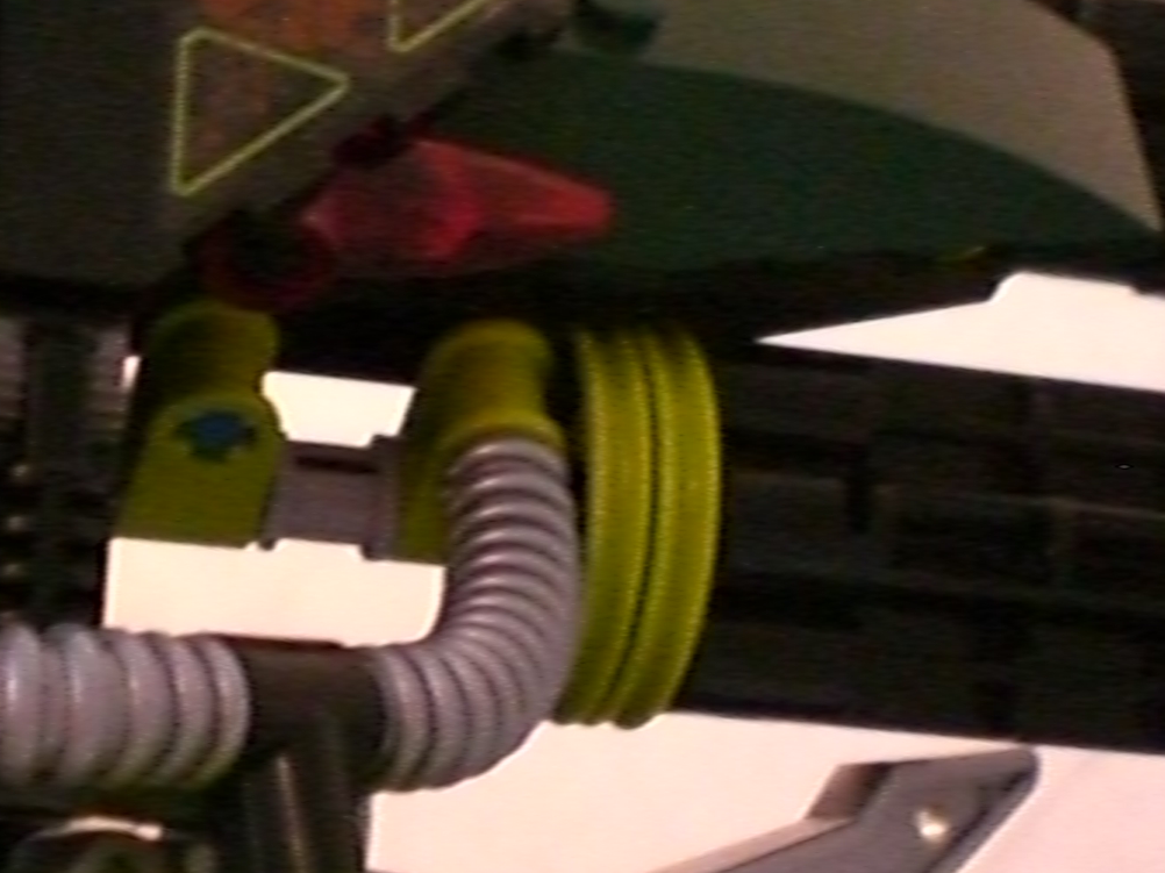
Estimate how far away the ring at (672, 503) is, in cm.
21.6
